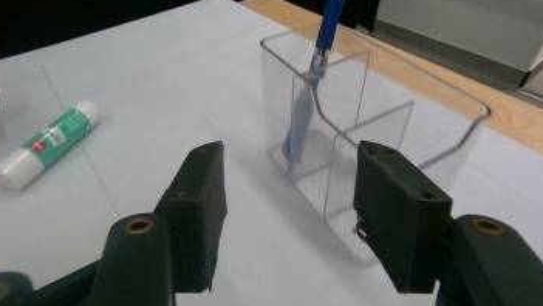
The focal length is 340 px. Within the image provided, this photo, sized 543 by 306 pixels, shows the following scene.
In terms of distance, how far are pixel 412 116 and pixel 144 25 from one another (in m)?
0.416

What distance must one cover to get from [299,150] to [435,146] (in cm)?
8.2

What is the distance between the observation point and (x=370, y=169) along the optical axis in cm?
9.4

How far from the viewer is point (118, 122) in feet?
1.058

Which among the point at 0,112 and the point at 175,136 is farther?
the point at 0,112

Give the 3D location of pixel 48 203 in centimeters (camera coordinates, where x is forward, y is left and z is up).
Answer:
(25.4, 17.3, -3.9)

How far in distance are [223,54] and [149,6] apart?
2.096 ft

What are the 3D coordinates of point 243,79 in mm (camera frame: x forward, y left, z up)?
(371, 31, 81)

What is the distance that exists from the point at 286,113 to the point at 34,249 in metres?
0.197

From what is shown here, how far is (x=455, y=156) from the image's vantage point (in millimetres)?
164

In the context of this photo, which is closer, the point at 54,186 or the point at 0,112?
the point at 54,186

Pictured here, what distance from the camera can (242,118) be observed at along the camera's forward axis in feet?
1.054

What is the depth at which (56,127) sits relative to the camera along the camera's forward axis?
0.923 ft

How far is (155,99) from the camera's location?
348 mm

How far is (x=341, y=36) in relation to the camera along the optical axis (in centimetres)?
23.5

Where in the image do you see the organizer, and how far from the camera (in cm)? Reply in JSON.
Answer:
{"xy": [389, 129], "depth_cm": 20.3}

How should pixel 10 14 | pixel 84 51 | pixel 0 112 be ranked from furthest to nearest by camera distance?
pixel 10 14, pixel 84 51, pixel 0 112

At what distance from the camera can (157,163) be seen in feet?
0.923
